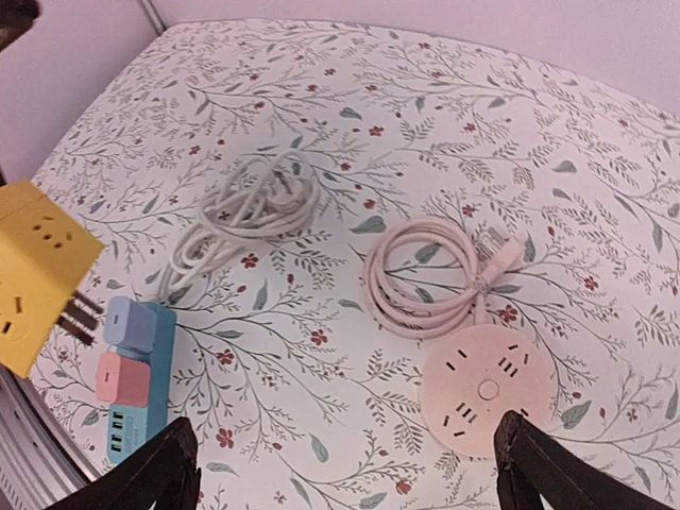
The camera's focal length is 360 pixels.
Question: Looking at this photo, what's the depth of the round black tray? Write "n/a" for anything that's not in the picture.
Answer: n/a

Question: What's the depth of the round socket in this frame? Write "n/a" for anything that's not in the picture.
Answer: 23.4 centimetres

Question: The spot at pixel x=188, y=154 or the spot at pixel x=435, y=369, which one's closer?
Answer: the spot at pixel x=435, y=369

Question: How long would a straight line from the spot at pixel x=272, y=459 to the strip located at x=138, y=414 be? Write "n/a" for anything that's not in the picture.
Answer: 12.5 centimetres

Question: what depth is the blue adapter at
Write "n/a" for anything that's not in the picture.
Answer: 26.3 centimetres

